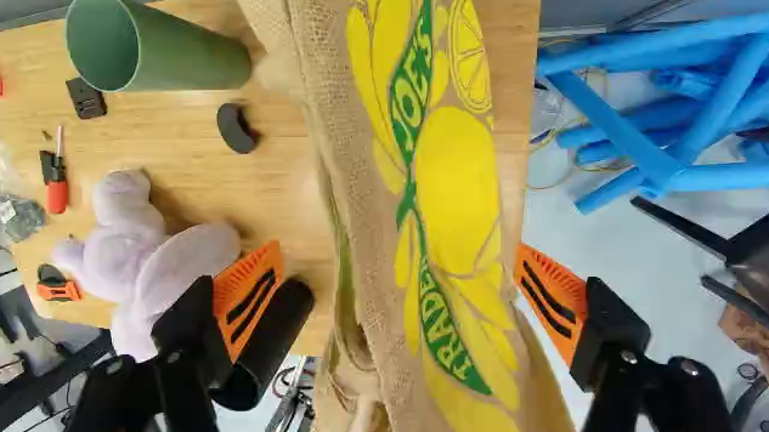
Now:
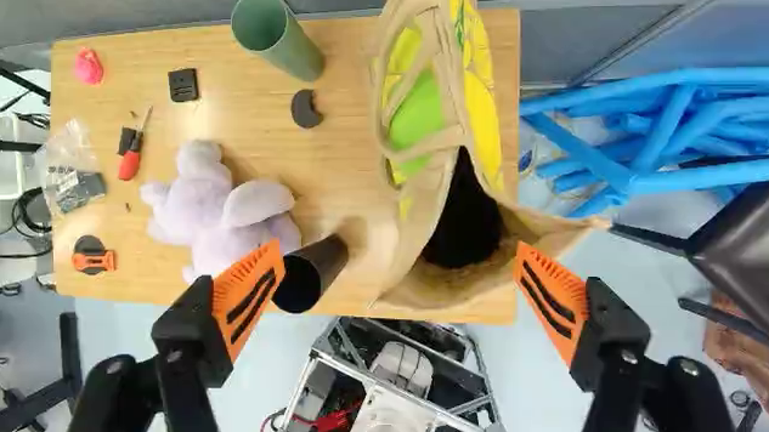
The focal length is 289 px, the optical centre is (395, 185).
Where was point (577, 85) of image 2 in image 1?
[624, 30]
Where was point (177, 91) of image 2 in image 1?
[82, 105]
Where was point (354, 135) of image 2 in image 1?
[304, 161]
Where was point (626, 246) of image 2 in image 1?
[652, 223]
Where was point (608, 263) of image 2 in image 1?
[628, 241]
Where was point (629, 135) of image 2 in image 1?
[679, 94]
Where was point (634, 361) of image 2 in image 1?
on the gripper
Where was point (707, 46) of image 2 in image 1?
out of view
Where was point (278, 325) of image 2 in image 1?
hidden
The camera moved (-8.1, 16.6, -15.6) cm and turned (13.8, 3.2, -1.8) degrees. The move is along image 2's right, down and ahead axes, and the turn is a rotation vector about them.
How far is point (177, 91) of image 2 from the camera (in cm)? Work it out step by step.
Same point in image 1: (82, 105)
Lens distortion: too large to triangulate
Depth ≈ 61.8 cm
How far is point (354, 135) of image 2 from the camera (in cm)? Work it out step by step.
Same point in image 1: (304, 161)
Lens distortion: small
With the camera's turn undone = (304, 161) rotated by (-13.8, -3.2, 1.8) degrees = (285, 228)
Parallax in y = 228 - 135 = 93 px
Pixels from centre = 228 - 185 = 43 px
Depth = (focal length × move down - pixels from centre × move ahead) / parallax = (289 × 16.6 - 43 × (-15.6)) / 93 = (4797.4 - (-670.8)) / 93 = 5468.2 / 93 = 58.8 cm
